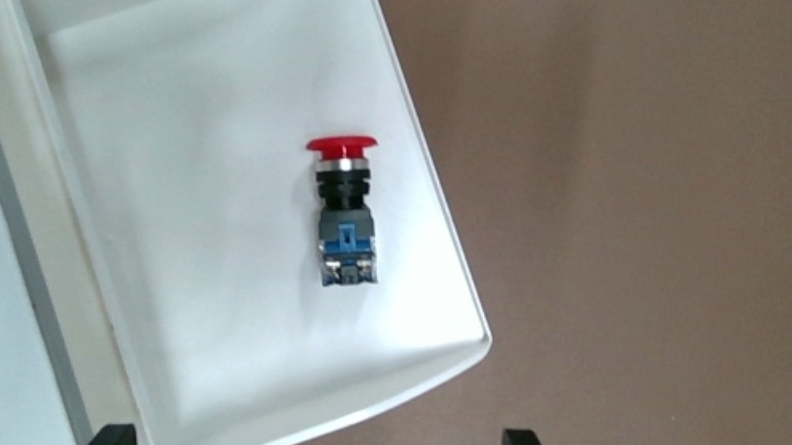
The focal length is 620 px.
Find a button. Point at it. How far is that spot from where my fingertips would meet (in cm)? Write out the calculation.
Where the fingertips would meet: at (325, 444), depth ≈ 16.4 cm
Button: at (342, 208), depth ≈ 32.8 cm
Forward = object depth - fingertip depth = 32.8 - 16.4 = 16.4 cm
Right of the fingertips ≈ -0.2 cm
Down from the fingertips ≈ -6.5 cm
Distance = √(forward² + right² + down²) = √(16.4² + (-0.2)² + (-6.5)²) = 17.6 cm
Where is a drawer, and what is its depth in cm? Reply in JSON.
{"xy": [201, 72], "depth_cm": 35.7}
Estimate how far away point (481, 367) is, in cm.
49.5
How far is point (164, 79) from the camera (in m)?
0.357
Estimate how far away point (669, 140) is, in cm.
50.3
